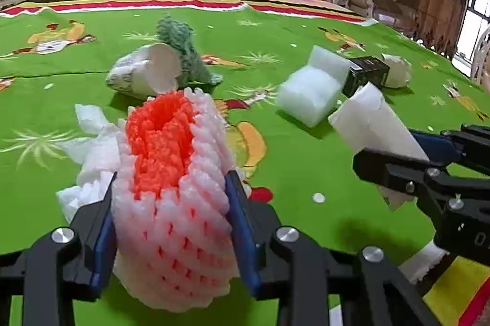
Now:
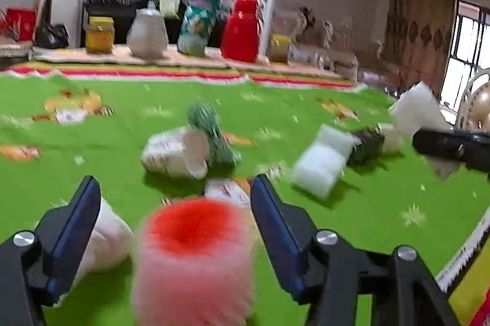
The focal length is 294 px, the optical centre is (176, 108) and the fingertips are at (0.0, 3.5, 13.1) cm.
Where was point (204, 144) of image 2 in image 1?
[174, 61]
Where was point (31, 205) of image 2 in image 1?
out of view
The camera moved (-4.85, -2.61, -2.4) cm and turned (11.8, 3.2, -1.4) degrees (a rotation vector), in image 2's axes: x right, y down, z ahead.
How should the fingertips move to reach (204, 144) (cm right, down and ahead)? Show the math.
Match in image 1: (174, 61)
Lens distortion: small
Corrected for the turn = (174, 61) rotated by (-11.8, -3.2, 1.4) degrees = (158, 122)
Disparity in x = 158 − 204 = -46 px
Pixels from centre = 158 − 176 = -18 px
Depth = (focal length × move right − pixels from centre × move ahead) / disparity = (294 × (-4.85) − (-18) × (-2.4)) / (-46) = (-1425.9 − 43.2) / (-46) = -1469.1 / (-46) = 31.9 cm
Right of the camera = (x − centre x) × depth / focal length = (204 − 176) × 31.9 / 294 = 3.0 cm
Down from the camera = (y − centre y) × depth / focal length = (144 − 108) × 31.9 / 294 = 3.9 cm
From the fingertips = (right, down, depth) − fingertips = (3.0, 3.9, 31.9) − (0.0, 3.5, 13.1) = (3.0, 0.4, 18.8) cm
Between the fingers? no
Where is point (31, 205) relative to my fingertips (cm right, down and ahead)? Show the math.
Match in image 1: out of view, so can't triangulate
Depth by eye ≈ 23.8 cm
Right of the camera ≈ -13.5 cm
Down from the camera ≈ 9.0 cm
From the fingertips = (right, down, depth) − fingertips = (-13.5, 9.0, 23.8) − (0.0, 3.5, 13.1) = (-13.5, 5.5, 10.7) cm
Between the fingers? no
